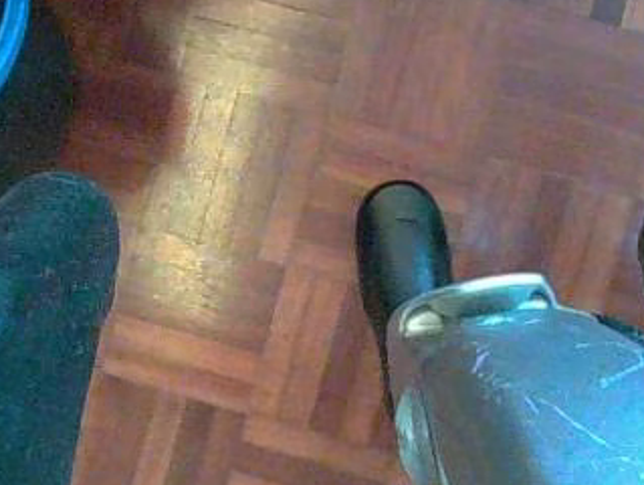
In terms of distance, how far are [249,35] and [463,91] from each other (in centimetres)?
17.5

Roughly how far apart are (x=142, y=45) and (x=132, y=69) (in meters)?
0.021

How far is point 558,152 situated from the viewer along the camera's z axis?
0.635m

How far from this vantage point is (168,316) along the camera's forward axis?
26.19 inches

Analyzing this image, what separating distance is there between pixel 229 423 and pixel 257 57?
296mm

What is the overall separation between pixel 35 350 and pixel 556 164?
1.986 feet

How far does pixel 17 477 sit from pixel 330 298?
59.0cm

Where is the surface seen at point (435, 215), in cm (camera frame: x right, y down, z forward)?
(8.6, -2.2, 62.9)

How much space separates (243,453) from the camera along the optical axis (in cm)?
67.7

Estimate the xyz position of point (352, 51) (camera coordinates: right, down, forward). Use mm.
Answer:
(23, -151, 632)

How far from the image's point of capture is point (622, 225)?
2.101ft

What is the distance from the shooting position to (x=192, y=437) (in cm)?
67.7

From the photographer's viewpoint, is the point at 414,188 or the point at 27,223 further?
the point at 414,188

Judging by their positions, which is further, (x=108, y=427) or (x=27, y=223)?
(x=108, y=427)

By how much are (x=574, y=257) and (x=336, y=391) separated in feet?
0.714

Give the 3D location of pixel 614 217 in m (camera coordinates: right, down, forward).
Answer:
(0.230, -0.020, 0.640)

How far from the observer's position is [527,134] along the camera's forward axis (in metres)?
0.634

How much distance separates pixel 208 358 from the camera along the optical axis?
0.669m

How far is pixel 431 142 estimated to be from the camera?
2.094 feet

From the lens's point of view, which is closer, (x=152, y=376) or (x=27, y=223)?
(x=27, y=223)

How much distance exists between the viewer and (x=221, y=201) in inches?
25.65
